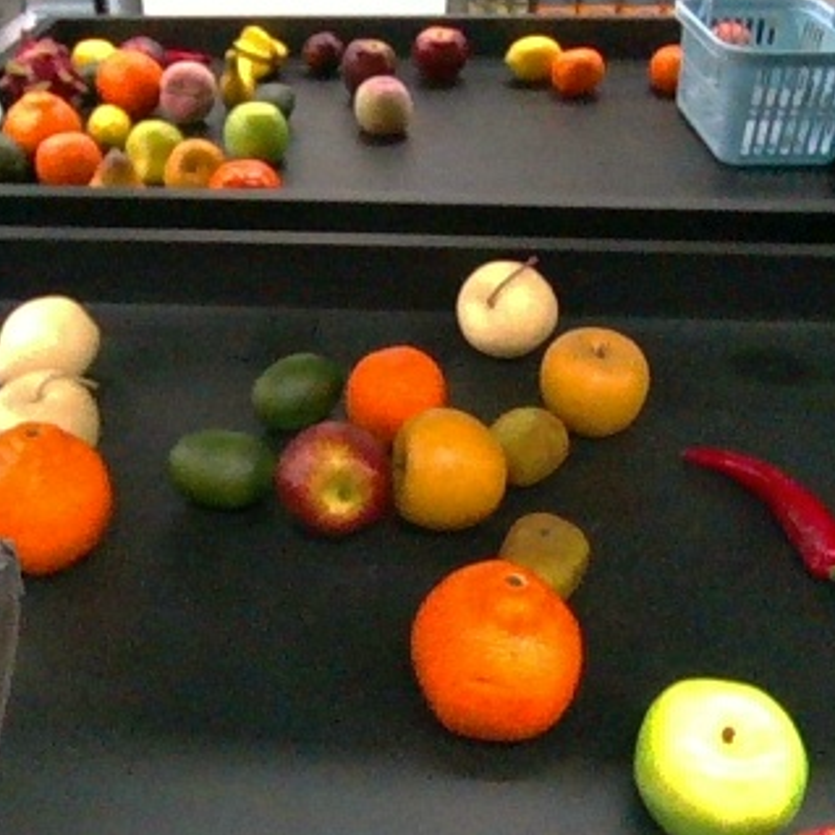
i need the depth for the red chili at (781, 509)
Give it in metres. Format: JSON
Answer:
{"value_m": 0.741}
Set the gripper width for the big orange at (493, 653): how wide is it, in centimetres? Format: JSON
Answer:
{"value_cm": 9.4}
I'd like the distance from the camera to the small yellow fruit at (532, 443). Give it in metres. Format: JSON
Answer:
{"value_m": 0.787}
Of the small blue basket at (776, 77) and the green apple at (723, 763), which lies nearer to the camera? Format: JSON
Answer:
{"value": "green apple"}
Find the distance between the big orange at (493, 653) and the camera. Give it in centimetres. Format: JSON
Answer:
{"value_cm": 55.6}
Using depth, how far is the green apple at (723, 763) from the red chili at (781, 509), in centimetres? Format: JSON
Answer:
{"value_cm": 27.4}
